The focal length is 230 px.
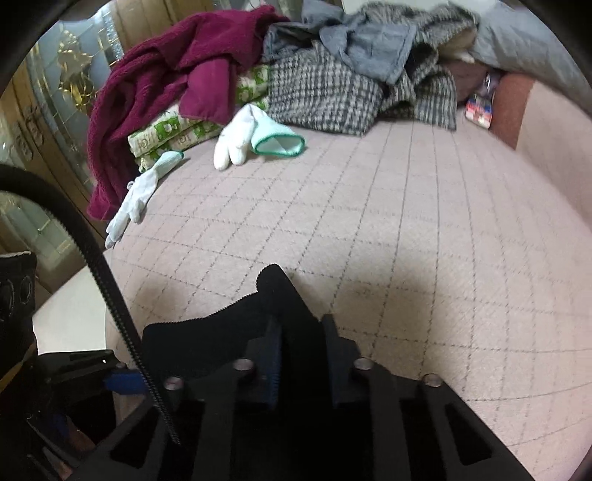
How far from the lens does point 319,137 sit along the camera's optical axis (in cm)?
28.3

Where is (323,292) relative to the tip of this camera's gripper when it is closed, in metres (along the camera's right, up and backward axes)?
(0.017, 0.017, -0.022)

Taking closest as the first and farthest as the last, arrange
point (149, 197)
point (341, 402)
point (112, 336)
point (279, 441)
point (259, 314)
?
point (341, 402) < point (279, 441) < point (259, 314) < point (112, 336) < point (149, 197)

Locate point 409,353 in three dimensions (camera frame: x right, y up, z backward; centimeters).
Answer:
(6.7, -5.4, -11.7)

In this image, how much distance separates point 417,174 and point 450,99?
0.27 metres

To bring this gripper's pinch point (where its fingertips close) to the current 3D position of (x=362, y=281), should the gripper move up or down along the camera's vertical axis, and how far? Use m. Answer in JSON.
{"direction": "up", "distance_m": 0.024}

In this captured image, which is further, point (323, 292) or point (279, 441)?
point (323, 292)

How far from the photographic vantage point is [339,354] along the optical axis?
87 millimetres

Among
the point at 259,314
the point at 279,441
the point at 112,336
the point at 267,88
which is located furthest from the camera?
the point at 267,88

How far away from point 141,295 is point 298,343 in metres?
0.16

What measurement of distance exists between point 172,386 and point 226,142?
27.6 centimetres

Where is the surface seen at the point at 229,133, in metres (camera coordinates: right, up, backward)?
(-0.084, 0.164, -0.248)

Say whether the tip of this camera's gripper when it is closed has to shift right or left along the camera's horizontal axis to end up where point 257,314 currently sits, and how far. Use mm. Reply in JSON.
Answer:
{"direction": "left", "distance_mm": 25}

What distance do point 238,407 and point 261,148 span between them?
255mm

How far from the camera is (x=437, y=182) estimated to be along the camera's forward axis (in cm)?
19.6

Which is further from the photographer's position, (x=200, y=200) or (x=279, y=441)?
(x=200, y=200)

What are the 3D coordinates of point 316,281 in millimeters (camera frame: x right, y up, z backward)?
(14, -13, -157)

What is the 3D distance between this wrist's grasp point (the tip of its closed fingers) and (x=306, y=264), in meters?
0.05

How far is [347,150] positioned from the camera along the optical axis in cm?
25.3

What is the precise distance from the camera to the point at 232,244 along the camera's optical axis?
18.9 centimetres

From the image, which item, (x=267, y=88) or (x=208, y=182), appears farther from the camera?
(x=267, y=88)

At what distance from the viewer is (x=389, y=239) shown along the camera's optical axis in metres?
0.17

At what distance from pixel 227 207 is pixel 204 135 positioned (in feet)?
0.79

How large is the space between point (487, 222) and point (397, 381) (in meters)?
0.19

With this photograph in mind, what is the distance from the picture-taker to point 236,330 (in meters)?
0.13

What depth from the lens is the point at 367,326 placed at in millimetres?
132

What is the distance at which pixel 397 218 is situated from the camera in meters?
0.18
